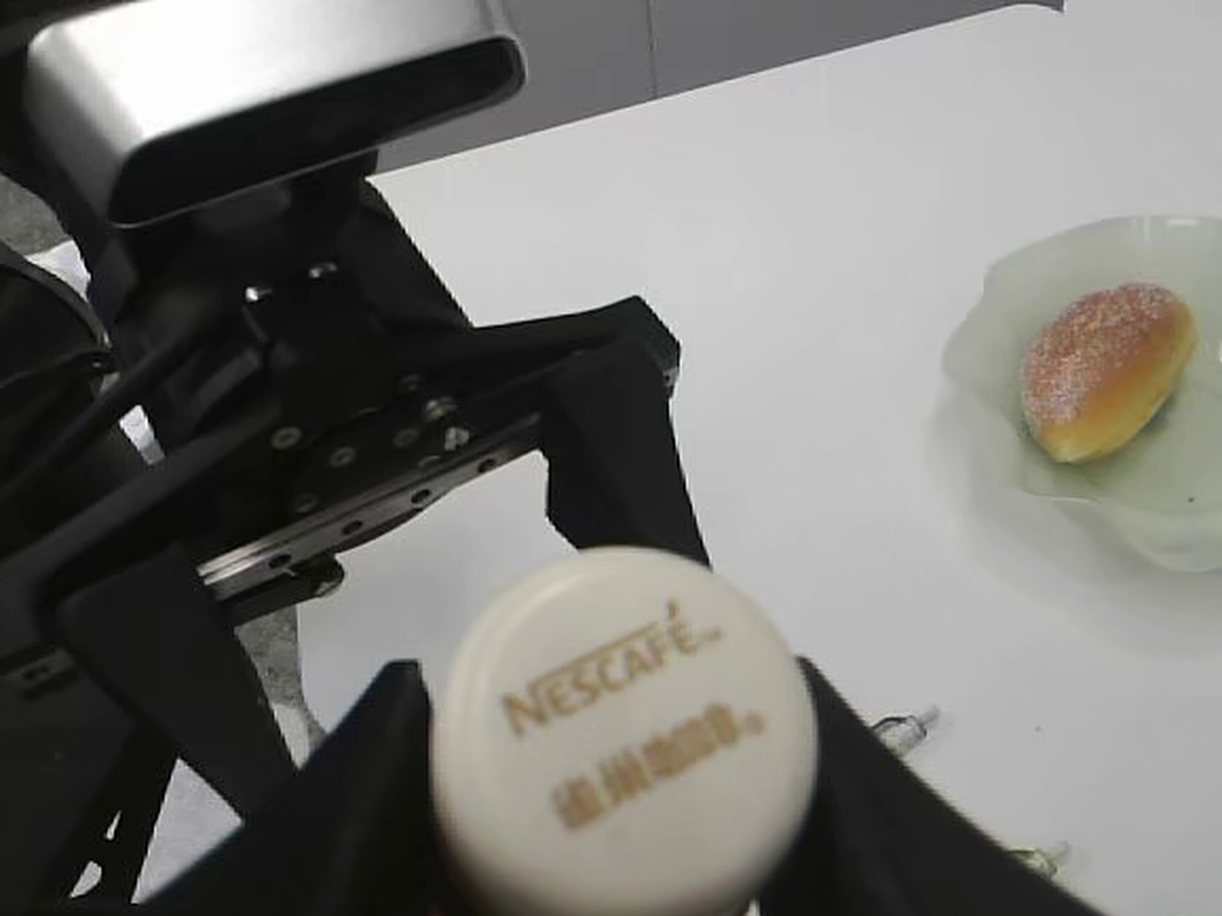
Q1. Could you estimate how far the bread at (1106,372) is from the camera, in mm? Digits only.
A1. 530

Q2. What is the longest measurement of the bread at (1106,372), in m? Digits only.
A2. 0.106

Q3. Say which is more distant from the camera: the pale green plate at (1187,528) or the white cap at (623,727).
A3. pale green plate

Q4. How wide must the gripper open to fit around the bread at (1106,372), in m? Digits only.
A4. 0.070

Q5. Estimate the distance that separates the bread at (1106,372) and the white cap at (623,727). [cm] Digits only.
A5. 51.7

